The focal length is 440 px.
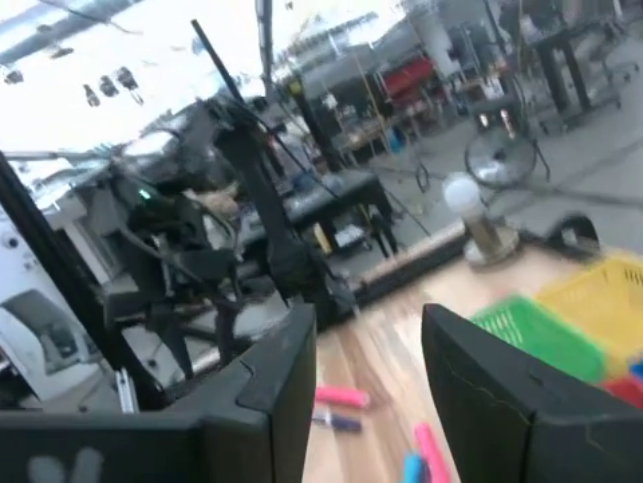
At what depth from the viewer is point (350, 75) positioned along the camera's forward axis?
15.397 feet

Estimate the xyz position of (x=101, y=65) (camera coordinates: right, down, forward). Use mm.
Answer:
(-1933, -1546, 3814)

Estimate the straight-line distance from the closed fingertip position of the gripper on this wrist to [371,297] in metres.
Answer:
0.71

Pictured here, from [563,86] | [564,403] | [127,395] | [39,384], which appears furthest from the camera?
[563,86]

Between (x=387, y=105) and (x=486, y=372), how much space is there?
4992 millimetres

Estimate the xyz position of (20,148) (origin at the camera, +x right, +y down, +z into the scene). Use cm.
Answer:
(-269.6, -83.5, 389.7)

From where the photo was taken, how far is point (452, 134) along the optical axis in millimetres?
4808

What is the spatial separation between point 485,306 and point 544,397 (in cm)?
60.0

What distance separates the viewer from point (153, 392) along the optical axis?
797 mm

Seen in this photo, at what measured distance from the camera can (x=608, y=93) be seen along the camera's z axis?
4.49 m

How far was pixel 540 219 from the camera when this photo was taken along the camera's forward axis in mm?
2918

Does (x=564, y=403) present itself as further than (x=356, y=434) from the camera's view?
No

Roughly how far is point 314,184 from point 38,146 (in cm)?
356.3

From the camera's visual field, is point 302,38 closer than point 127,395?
No

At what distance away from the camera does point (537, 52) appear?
14.500 feet

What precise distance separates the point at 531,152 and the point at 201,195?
3.60 metres

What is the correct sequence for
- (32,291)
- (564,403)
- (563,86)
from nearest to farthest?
(564,403) → (32,291) → (563,86)

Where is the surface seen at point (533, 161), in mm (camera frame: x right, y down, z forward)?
(1745, -655, 3532)

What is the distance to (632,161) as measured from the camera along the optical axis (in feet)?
10.08

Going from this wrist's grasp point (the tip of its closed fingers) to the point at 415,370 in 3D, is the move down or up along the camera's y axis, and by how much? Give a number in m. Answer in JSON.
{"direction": "down", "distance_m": 0.148}

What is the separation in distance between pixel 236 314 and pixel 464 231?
1.767 feet

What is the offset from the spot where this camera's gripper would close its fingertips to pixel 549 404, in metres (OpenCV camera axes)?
(0.019, 0.003, -0.050)

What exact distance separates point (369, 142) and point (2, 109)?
3465 millimetres

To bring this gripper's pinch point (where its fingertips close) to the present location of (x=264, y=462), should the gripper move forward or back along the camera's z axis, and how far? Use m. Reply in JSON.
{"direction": "back", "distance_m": 0.052}

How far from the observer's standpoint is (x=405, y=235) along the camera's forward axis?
3421 mm

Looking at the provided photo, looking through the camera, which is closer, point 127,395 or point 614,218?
point 127,395

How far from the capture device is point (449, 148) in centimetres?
469.2
